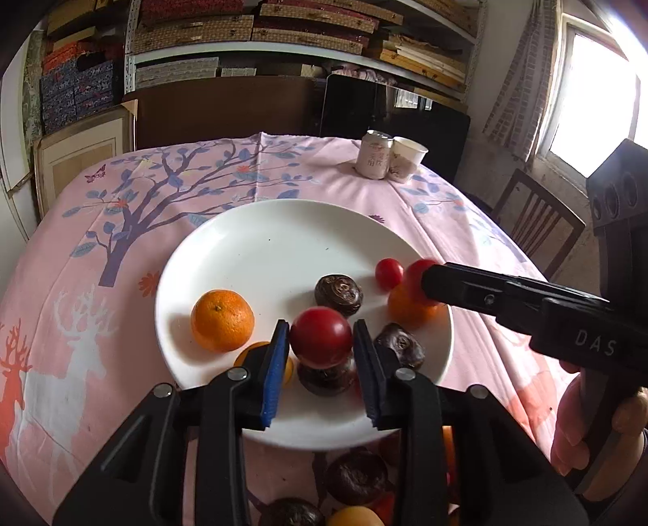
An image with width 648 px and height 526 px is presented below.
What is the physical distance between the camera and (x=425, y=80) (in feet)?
3.377

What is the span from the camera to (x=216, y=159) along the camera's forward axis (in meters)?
0.428

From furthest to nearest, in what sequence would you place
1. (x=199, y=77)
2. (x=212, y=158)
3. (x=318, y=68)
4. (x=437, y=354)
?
(x=318, y=68) → (x=199, y=77) → (x=212, y=158) → (x=437, y=354)

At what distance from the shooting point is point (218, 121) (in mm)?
908

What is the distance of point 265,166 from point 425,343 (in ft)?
1.281

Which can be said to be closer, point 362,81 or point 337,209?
point 337,209

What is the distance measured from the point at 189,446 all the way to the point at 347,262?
23.0cm

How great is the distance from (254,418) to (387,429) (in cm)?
4.2

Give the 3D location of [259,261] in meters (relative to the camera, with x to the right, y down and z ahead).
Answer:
(-0.062, -0.005, 0.248)

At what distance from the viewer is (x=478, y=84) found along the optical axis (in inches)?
41.00

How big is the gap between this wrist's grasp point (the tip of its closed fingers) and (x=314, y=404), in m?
0.067

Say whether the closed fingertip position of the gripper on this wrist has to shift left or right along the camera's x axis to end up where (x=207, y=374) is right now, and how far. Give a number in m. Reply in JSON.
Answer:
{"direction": "left", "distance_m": 0.079}

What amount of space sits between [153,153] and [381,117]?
1.038 meters

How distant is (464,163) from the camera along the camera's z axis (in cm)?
133.6

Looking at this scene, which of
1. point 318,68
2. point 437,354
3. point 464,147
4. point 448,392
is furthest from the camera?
point 464,147

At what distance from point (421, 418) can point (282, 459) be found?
12.8cm

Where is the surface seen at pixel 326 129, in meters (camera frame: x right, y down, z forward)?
(0.025, -0.634, 1.027)

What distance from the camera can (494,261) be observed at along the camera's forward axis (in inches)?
13.04

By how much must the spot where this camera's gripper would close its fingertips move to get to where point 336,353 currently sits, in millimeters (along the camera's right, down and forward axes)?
(7, 4, -25)

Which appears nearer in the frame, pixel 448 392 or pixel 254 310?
pixel 448 392

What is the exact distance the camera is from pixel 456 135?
1197mm

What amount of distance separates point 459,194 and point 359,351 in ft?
1.701

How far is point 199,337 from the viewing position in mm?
153

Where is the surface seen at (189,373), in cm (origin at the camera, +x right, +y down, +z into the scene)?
(-8.6, 7.0, 13.6)

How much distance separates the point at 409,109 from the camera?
41.44 inches

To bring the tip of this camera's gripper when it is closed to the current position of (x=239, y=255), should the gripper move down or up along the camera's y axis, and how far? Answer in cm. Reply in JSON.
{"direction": "up", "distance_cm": 4.7}

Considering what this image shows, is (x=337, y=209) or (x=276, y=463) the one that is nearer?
(x=276, y=463)
